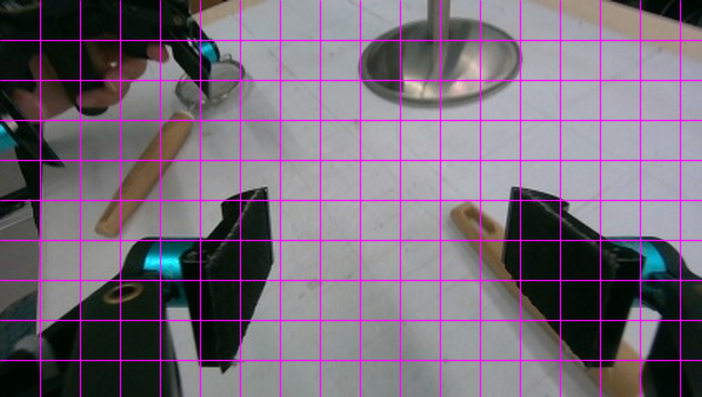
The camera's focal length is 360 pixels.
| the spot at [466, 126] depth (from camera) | 27 centimetres |
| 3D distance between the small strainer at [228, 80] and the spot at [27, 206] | 136 centimetres |
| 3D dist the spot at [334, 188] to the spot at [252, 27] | 30 centimetres |
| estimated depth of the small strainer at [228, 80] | 35 centimetres |
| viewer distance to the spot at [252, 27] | 44 centimetres |
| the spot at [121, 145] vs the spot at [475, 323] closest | the spot at [475, 323] |
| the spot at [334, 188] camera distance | 26 centimetres |
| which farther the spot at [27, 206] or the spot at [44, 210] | the spot at [27, 206] |
